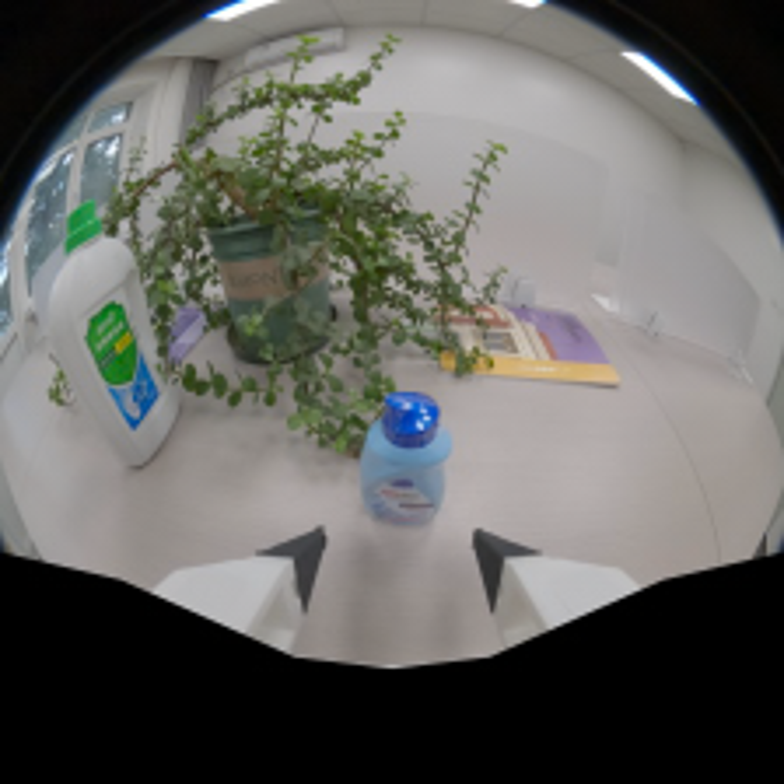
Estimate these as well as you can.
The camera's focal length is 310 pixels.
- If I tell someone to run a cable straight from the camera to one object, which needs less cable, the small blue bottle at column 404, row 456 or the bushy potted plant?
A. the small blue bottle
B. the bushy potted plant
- A. the small blue bottle
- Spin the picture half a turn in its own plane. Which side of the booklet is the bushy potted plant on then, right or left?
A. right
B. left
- A. right
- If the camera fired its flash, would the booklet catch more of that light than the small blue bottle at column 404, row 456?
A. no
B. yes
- A. no
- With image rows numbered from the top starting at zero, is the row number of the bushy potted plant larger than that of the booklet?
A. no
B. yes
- A. no
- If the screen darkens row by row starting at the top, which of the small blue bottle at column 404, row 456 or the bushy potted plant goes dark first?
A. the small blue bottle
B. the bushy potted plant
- B. the bushy potted plant
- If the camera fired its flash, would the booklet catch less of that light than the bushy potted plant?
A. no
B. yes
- B. yes
